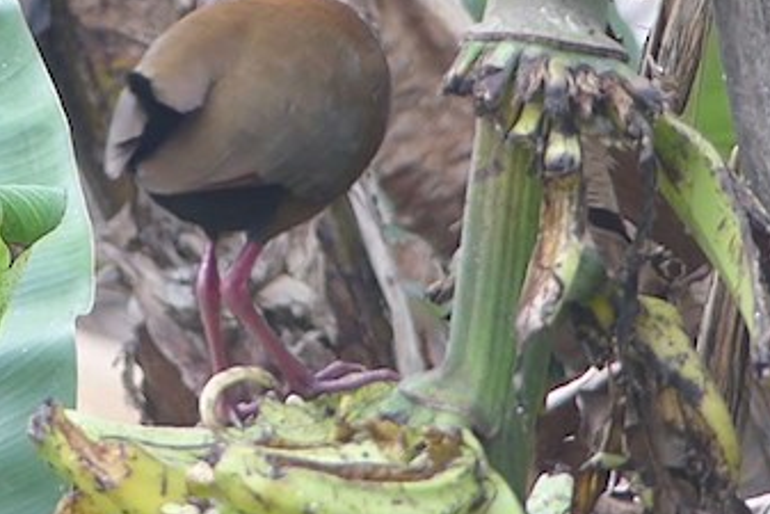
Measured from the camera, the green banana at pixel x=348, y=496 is 170.2 cm away.
